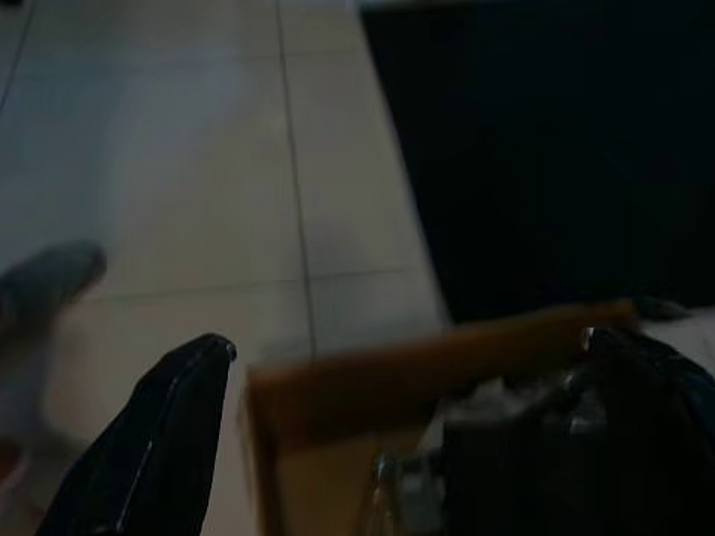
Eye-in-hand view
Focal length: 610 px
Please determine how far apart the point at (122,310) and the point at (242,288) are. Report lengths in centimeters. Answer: 17.8
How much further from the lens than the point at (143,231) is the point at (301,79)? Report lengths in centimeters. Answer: 20.4
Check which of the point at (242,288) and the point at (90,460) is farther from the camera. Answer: point at (242,288)
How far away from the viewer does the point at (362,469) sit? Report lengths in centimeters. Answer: 74.4
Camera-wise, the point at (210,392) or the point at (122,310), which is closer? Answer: point at (210,392)
